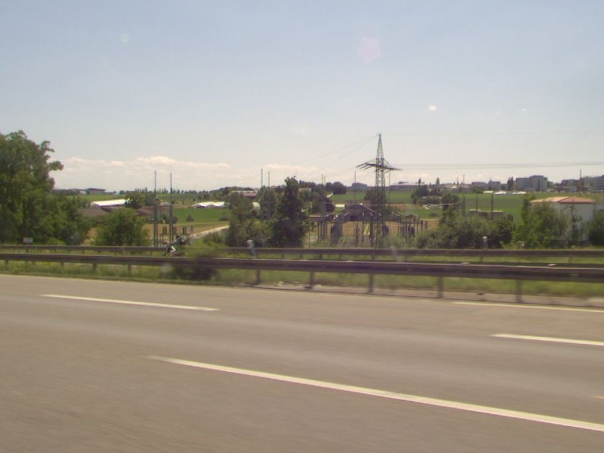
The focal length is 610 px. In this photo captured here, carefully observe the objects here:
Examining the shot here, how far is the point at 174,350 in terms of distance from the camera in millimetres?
8141

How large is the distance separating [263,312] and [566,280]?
6.61m

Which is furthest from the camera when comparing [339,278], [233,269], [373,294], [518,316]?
[233,269]

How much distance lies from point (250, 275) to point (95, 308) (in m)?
7.17

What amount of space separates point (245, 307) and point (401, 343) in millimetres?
5097

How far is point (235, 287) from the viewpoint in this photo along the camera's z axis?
17815 millimetres

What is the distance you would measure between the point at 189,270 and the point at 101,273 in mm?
4422

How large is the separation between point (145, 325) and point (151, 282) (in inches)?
381

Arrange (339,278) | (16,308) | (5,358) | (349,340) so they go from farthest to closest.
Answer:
(339,278) → (16,308) → (349,340) → (5,358)

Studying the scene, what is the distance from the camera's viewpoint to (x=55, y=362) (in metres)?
7.48

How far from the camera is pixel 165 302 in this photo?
1384 centimetres

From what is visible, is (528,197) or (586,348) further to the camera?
(528,197)

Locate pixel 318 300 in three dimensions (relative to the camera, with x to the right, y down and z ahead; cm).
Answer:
(39, 164, 1410)

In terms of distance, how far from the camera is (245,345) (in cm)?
839

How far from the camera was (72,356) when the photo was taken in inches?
309

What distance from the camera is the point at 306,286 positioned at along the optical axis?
690 inches

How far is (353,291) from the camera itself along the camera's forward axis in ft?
53.6

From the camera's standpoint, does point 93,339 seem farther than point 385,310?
No

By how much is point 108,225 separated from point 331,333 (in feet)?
152

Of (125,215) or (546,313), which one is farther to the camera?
(125,215)

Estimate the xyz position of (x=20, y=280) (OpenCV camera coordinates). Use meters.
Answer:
(-9.08, 1.68, 20.83)

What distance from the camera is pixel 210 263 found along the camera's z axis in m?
19.5

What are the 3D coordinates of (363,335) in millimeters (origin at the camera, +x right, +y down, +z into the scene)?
(940, 1586, 9231)
